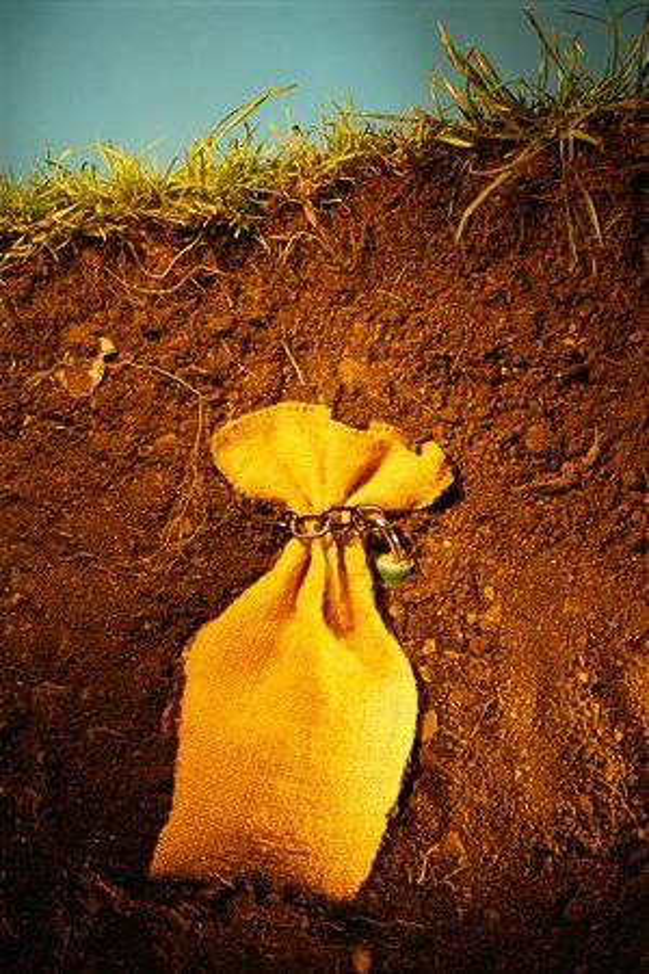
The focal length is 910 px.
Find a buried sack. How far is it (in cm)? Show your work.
Location: (297, 672)
Opposite edges: (267, 875), (327, 412)
Apparent size = √((327 - 267)² + (875 - 412)²) = 467 px
True size ≈ 39.0 cm
Distance from the camera = focal length × true size / apparent size = 910 × 39.0 / 467 = 76.0 cm
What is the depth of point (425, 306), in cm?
82.6
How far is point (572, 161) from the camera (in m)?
0.788
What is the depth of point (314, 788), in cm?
73.6
